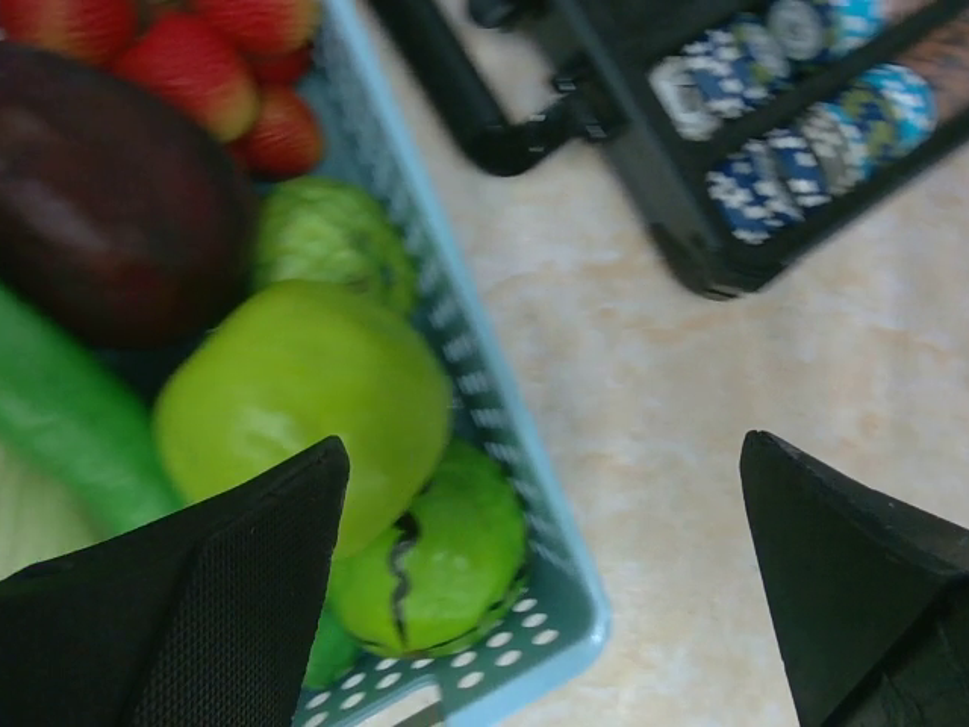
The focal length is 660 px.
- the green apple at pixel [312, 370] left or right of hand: left
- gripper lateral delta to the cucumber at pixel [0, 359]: 13.2 cm left
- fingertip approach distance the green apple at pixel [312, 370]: 2.2 cm
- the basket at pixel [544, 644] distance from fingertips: 11.1 cm
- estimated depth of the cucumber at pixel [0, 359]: 15.6 cm
